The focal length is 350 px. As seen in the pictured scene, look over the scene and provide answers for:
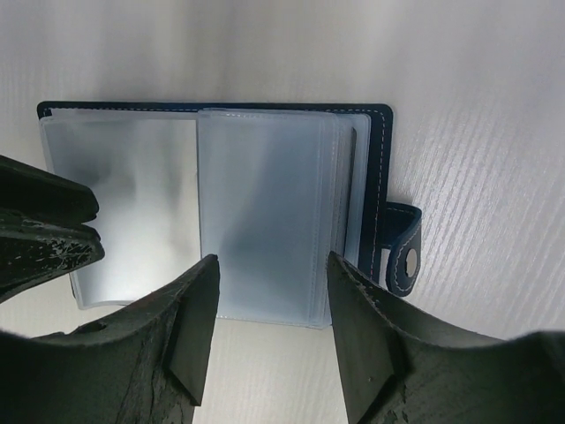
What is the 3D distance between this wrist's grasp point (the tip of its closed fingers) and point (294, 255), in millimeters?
13

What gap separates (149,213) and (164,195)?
0.012 m

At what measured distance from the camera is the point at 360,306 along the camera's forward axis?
9.2cm

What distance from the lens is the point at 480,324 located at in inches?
6.09

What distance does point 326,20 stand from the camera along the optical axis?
0.138 m

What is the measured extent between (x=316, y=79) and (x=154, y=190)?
0.092 m

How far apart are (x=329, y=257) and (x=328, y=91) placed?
69 mm

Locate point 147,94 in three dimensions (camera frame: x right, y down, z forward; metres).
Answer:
(-0.064, -0.057, 0.163)

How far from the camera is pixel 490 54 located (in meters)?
0.128

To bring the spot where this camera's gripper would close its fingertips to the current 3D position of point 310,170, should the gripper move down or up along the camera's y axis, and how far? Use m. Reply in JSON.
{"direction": "up", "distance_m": 0.039}

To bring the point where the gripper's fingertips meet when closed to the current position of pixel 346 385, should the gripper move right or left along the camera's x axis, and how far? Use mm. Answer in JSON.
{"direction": "right", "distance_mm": 24}

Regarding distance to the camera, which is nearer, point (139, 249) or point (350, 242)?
point (350, 242)

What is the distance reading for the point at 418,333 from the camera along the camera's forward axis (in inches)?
2.78

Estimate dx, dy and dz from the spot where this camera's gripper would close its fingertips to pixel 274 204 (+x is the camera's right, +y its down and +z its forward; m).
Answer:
(0.000, -0.025, 0.004)

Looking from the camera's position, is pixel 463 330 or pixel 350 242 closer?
pixel 463 330

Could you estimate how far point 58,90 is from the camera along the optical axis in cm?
17.4

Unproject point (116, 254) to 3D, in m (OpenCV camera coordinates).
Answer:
(-0.083, 0.020, 0.172)

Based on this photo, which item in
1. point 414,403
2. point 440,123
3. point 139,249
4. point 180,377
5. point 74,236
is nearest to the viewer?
point 414,403

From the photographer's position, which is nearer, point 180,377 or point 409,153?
point 180,377

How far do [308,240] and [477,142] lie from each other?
7.9 cm

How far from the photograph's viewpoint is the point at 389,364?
0.068 m

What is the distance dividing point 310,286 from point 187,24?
0.129 m

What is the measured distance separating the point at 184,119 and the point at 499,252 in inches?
5.88

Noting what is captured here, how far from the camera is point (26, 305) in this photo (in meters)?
0.218

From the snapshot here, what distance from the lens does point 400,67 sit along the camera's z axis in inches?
5.36

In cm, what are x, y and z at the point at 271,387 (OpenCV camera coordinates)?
(-0.6, 9.5, 19.0)

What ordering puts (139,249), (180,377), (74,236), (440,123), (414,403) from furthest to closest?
1. (139,249)
2. (440,123)
3. (74,236)
4. (180,377)
5. (414,403)
